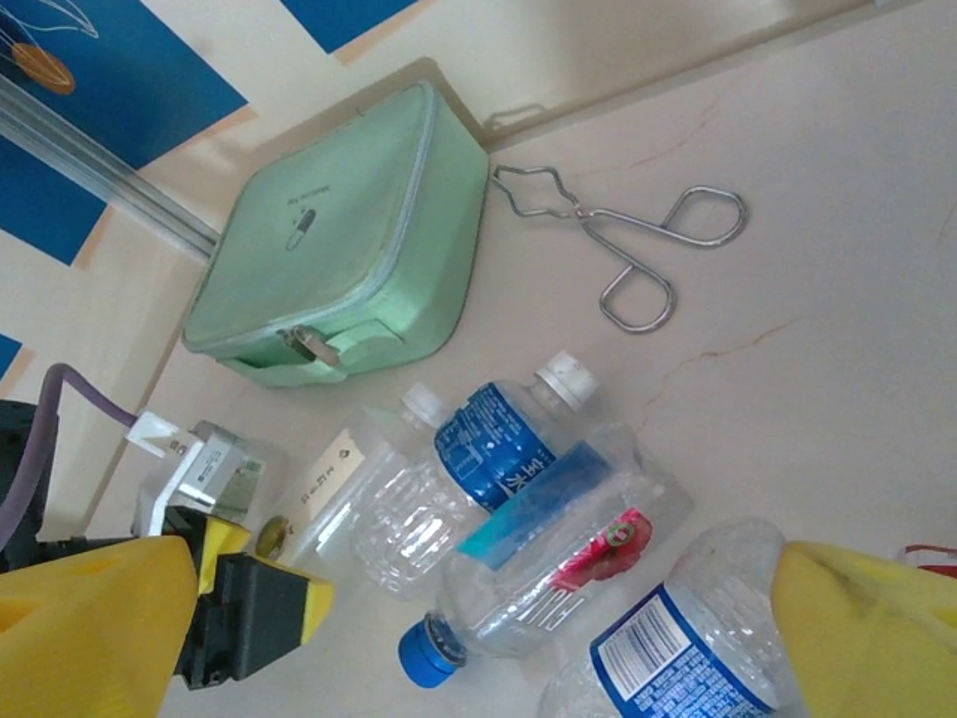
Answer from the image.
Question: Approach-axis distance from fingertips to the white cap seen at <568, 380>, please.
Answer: Estimated 20.5 centimetres.

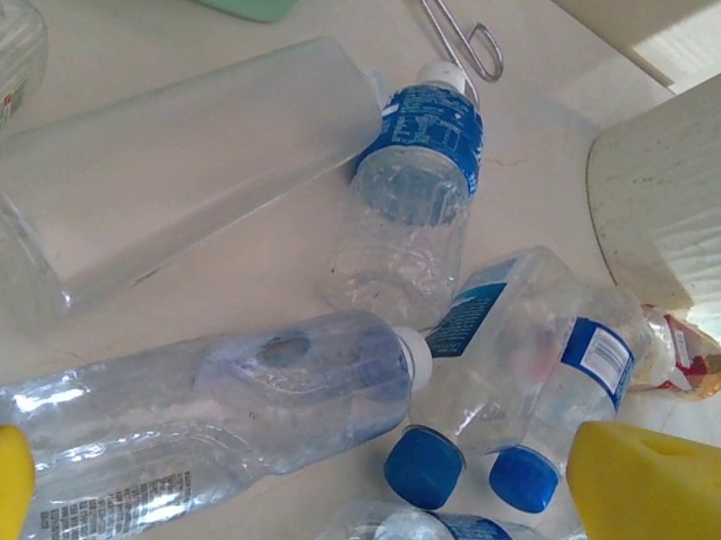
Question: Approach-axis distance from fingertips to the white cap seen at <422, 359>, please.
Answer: Estimated 12.7 centimetres.

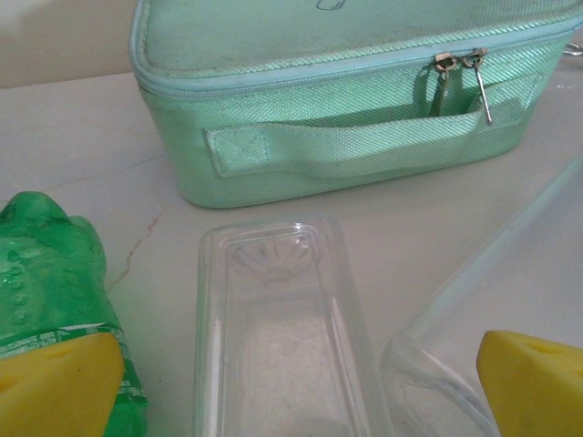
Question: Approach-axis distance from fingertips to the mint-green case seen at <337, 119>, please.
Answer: Estimated 11.6 centimetres.

